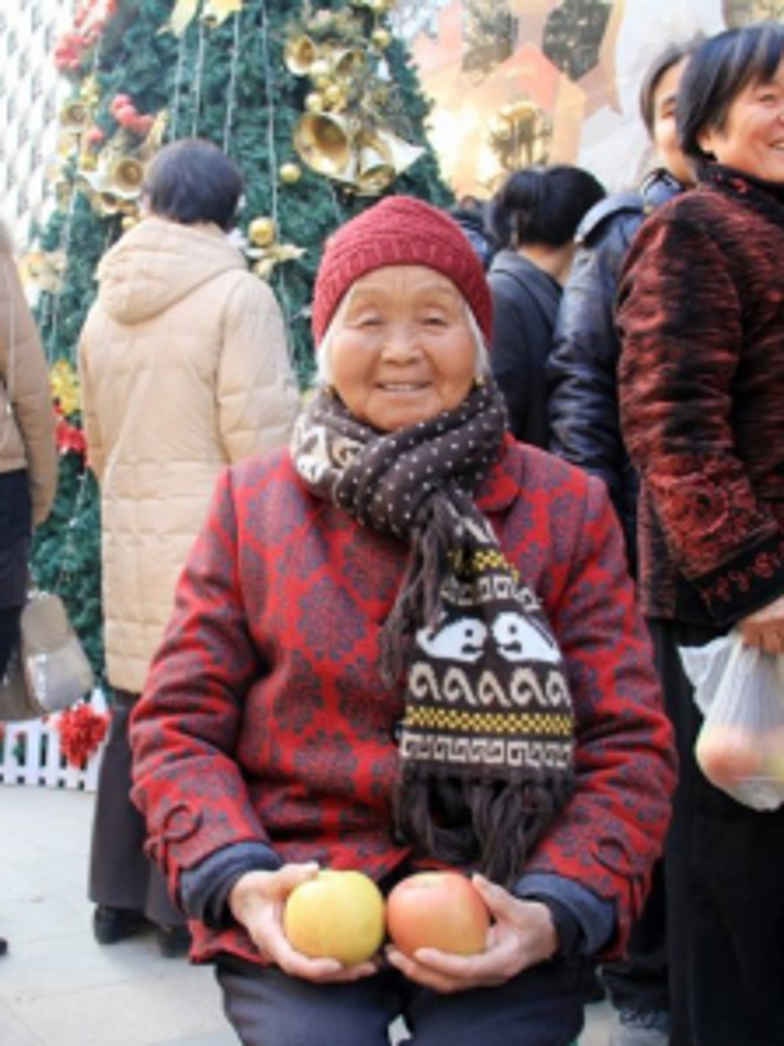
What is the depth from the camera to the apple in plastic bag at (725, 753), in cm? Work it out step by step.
Edge pixels: (695, 754), (763, 754)
Physical size parallel to the image plane: about 11.2 cm
Size in the image = 763 - 695 = 68 px
Focal length: about 1350 px
Depth = focal length * physical size / size in the image = 1350 * 11.2 / 68 = 222.4 cm
